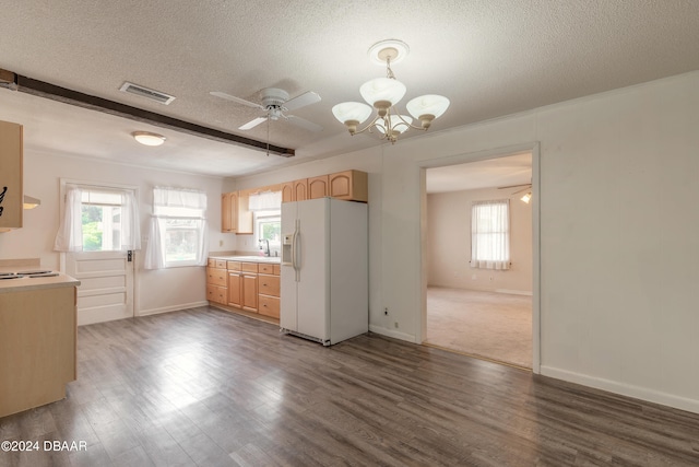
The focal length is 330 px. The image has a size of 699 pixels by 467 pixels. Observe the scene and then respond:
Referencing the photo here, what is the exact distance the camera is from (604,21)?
1.87 metres

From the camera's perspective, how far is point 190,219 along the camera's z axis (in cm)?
616

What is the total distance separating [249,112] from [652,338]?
4006 mm

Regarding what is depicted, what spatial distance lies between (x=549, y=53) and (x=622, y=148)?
3.90 feet

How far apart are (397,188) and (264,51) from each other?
2.45 metres

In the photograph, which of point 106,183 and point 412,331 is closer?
point 412,331

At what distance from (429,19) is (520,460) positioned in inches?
102

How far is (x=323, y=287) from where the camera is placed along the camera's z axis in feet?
12.9

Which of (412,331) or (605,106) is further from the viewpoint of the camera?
(412,331)

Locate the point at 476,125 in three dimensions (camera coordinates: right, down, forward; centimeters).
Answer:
(138, -117, 353)

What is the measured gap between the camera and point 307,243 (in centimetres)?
412

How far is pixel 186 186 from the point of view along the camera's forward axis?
20.0 feet

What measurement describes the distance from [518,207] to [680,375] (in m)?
5.54

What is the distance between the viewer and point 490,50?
2158 millimetres

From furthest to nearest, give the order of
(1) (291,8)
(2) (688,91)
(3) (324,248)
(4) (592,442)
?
(3) (324,248) → (2) (688,91) → (4) (592,442) → (1) (291,8)

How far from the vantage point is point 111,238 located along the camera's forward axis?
5285mm

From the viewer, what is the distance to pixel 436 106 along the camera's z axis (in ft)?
6.48

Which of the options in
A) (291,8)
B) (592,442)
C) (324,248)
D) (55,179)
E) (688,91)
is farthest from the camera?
(55,179)

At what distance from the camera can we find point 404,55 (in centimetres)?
216

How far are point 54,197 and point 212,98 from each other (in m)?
3.64

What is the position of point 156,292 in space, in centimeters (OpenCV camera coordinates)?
(-335, 102, 568)

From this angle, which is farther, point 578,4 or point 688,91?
point 688,91

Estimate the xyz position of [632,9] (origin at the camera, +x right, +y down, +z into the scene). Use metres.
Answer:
(1.53, -1.21, 1.77)
